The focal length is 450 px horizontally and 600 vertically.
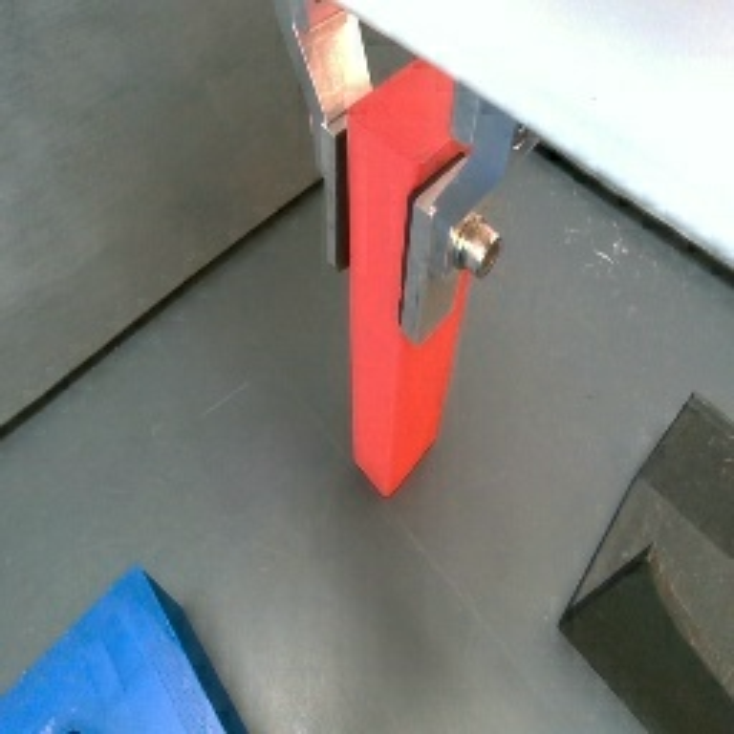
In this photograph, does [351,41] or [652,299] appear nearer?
[351,41]

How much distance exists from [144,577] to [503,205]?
0.957 feet

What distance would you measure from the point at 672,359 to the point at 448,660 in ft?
0.646

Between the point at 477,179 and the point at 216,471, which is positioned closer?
the point at 477,179

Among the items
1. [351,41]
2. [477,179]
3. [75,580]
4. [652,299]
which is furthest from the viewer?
[652,299]

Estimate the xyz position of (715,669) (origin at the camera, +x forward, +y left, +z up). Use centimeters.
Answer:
(14.4, -11.5, -7.2)

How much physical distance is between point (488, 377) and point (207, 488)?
164mm

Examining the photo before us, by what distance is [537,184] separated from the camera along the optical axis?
0.343 m

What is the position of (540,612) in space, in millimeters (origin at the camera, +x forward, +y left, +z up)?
(208, -85, -85)

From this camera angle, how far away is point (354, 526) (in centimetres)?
22.4

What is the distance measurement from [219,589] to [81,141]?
19.8 cm

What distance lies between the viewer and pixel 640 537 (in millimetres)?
216

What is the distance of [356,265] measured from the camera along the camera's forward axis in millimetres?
157

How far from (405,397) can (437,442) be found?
65 mm

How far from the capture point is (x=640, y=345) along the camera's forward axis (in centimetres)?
27.6

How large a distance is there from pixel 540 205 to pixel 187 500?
284 mm

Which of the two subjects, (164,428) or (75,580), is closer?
(75,580)

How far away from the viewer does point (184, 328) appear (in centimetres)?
27.7

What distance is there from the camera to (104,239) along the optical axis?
257mm

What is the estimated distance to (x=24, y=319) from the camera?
239 mm

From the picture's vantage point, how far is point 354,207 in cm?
14.3

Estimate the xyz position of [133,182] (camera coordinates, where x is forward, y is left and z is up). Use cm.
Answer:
(26.3, 13.3, 8.3)

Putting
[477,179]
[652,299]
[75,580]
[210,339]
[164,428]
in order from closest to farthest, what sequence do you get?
[477,179], [75,580], [164,428], [210,339], [652,299]
